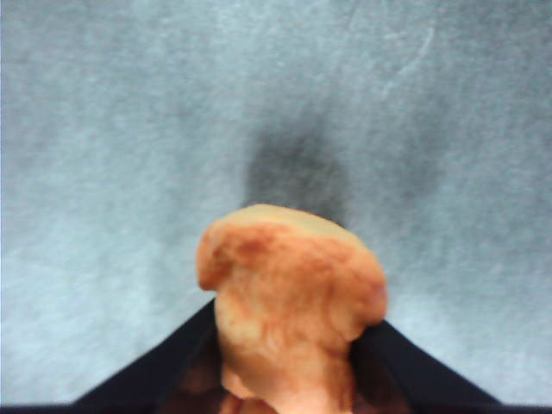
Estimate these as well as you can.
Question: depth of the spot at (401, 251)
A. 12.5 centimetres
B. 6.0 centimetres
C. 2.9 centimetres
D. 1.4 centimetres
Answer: A

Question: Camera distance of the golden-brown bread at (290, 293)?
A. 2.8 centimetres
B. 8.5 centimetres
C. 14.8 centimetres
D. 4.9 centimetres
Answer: B

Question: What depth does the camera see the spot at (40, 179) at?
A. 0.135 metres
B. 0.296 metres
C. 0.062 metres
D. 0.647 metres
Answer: A

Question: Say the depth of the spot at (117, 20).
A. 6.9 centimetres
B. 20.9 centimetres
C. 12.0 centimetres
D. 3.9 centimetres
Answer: C

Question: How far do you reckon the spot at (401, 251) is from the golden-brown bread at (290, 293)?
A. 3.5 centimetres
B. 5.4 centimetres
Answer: B

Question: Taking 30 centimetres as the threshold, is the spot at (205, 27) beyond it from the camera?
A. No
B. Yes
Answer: A

